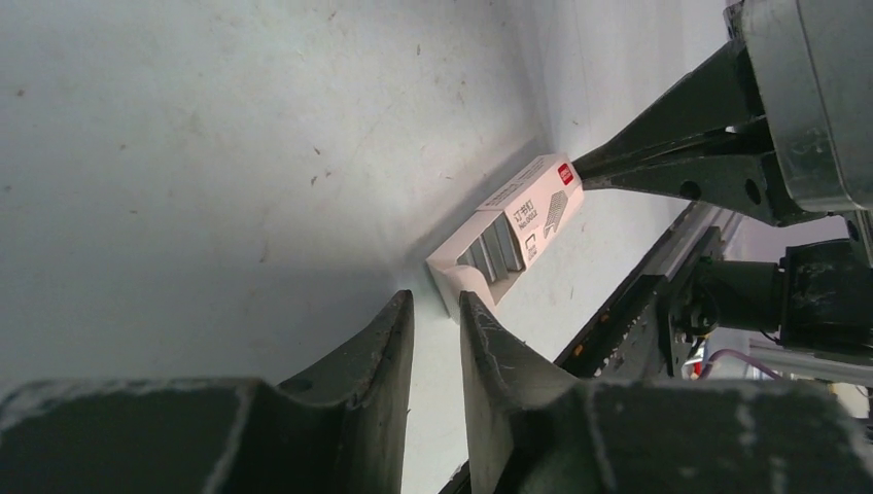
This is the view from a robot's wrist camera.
Q1. Please say if the small white box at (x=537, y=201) is on the left or right of the tool.
A1. right

Q2. Quick one: depth of the small white box in cm?
A2. 18 centimeters

